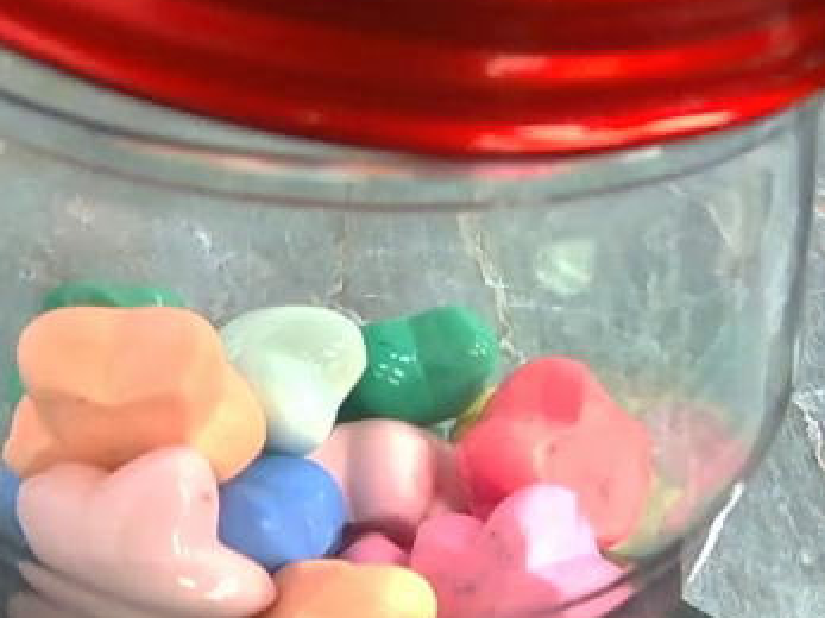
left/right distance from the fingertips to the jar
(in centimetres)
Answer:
Right: 0.1 cm
